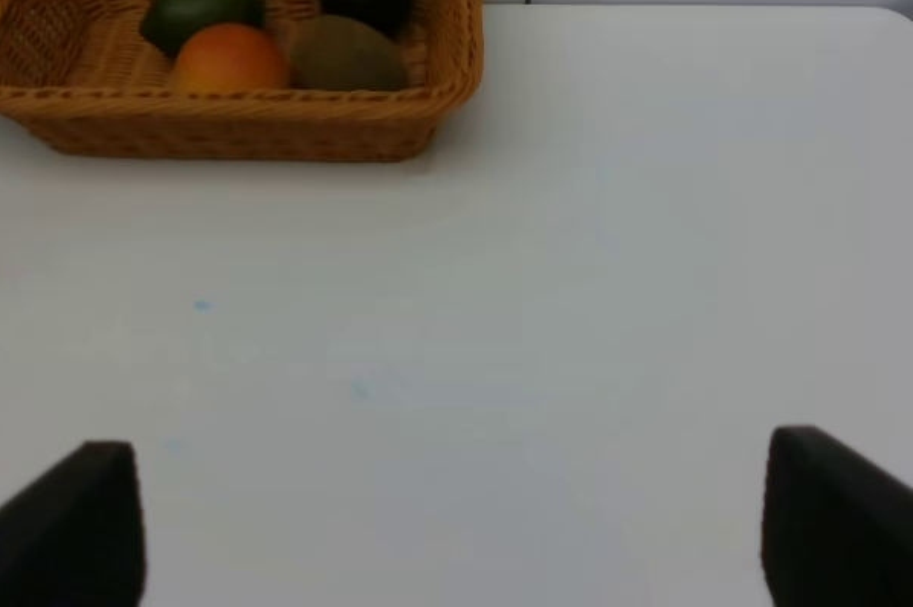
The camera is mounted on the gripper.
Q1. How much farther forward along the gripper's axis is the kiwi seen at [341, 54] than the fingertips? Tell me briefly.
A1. 428 mm along the approach axis.

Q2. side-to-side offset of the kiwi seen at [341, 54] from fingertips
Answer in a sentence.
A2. It comes to 50 mm to the left.

